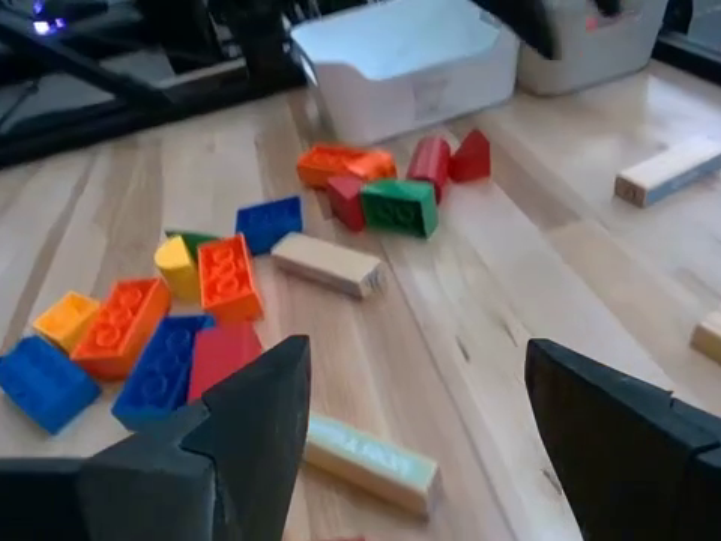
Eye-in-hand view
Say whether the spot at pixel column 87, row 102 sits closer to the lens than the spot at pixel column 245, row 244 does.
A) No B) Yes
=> A)
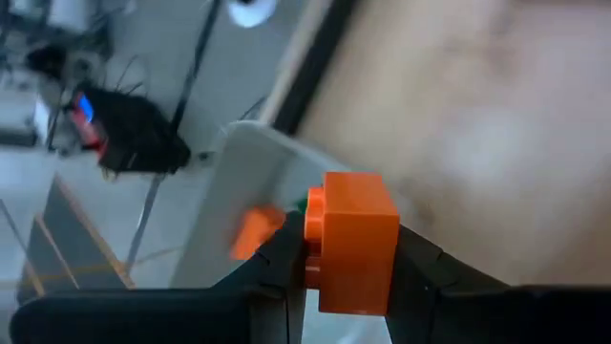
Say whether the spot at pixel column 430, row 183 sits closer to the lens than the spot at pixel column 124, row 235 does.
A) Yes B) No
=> A)
